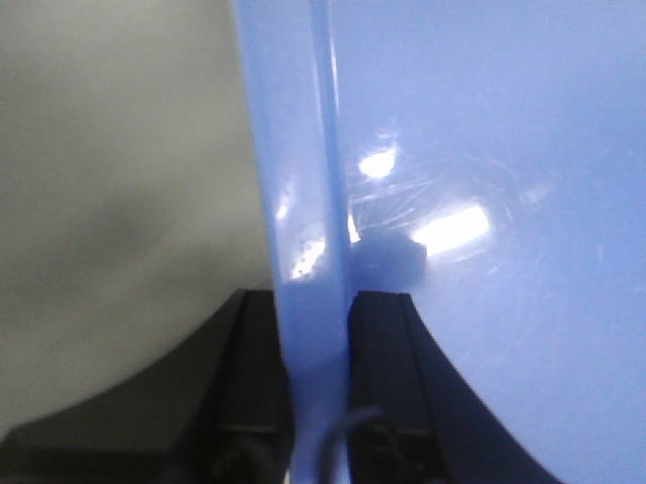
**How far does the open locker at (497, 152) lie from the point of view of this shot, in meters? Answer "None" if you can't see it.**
None

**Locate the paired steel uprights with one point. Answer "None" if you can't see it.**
None

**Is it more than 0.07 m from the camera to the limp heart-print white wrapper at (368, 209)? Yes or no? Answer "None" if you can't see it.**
None

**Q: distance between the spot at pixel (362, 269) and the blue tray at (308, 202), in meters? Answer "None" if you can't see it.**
0.050 m

